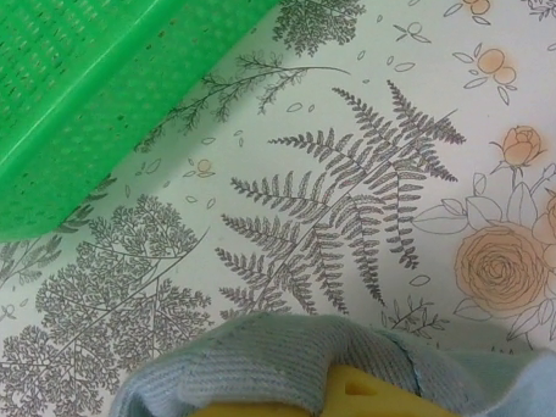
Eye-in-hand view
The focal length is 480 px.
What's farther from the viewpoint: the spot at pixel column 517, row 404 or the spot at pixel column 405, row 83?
The spot at pixel column 405, row 83.

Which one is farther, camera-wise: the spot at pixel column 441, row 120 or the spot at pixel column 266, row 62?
The spot at pixel column 266, row 62.

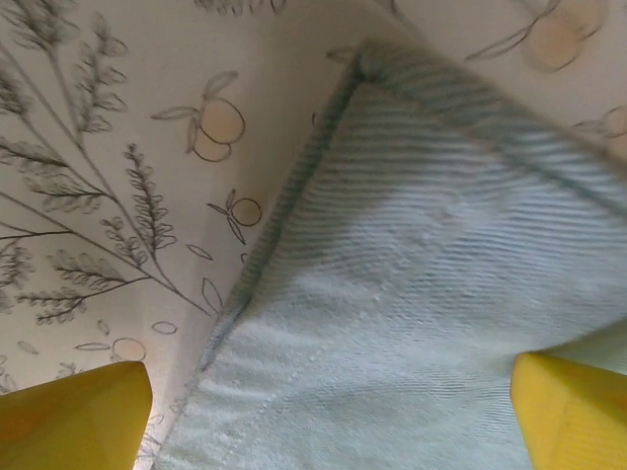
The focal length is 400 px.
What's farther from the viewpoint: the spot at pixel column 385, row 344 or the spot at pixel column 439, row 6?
The spot at pixel column 385, row 344.

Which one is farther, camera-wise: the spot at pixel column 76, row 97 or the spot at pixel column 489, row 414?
The spot at pixel column 489, row 414.

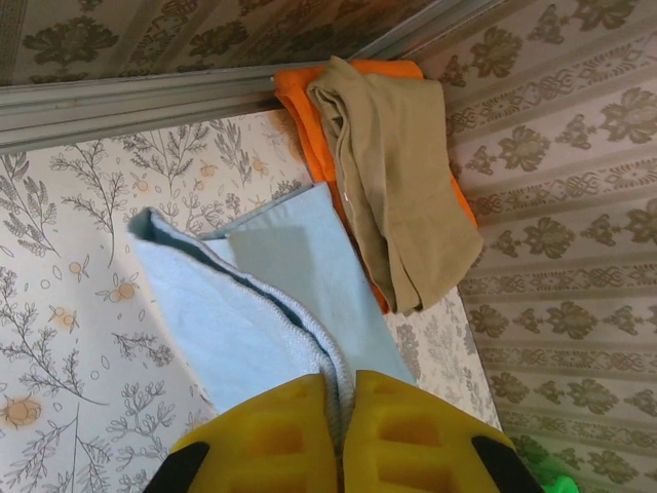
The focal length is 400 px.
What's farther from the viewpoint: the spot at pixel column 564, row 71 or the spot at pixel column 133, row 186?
The spot at pixel column 564, row 71.

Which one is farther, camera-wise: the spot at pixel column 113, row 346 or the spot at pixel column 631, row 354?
The spot at pixel column 631, row 354.

